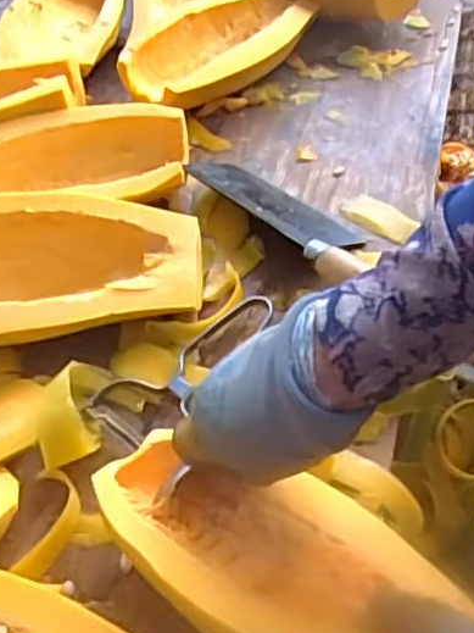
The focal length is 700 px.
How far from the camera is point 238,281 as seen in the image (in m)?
0.578

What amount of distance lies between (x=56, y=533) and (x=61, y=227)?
0.757 feet

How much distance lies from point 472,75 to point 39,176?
779mm

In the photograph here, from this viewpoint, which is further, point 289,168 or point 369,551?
point 289,168

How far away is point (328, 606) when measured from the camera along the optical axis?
37.4 centimetres

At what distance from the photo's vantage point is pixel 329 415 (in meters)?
0.353

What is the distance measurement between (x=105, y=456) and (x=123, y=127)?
1.019ft

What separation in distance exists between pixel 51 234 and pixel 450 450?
374 mm

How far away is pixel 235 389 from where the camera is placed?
1.265ft

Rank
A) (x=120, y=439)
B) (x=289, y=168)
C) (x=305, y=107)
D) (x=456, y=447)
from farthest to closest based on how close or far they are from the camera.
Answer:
(x=305, y=107) > (x=289, y=168) > (x=456, y=447) > (x=120, y=439)

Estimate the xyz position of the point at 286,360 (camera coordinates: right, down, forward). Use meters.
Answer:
(0.026, 0.020, 0.361)

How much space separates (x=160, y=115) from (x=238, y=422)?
37.5 cm

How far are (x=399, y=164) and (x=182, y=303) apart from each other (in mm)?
266

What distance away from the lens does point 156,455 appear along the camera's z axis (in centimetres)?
46.6

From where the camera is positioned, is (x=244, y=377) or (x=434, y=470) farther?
(x=434, y=470)

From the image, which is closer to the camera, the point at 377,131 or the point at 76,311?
the point at 76,311

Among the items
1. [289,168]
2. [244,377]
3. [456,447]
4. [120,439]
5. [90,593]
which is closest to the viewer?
[244,377]

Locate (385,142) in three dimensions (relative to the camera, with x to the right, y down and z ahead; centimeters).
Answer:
(15.1, -17.7, 68.0)

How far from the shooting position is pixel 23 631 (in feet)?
1.292

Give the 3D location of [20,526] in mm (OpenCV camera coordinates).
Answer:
(-132, 125, 487)

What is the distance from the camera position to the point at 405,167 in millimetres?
651

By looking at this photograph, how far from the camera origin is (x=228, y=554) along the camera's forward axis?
410 millimetres

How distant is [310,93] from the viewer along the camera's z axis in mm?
756
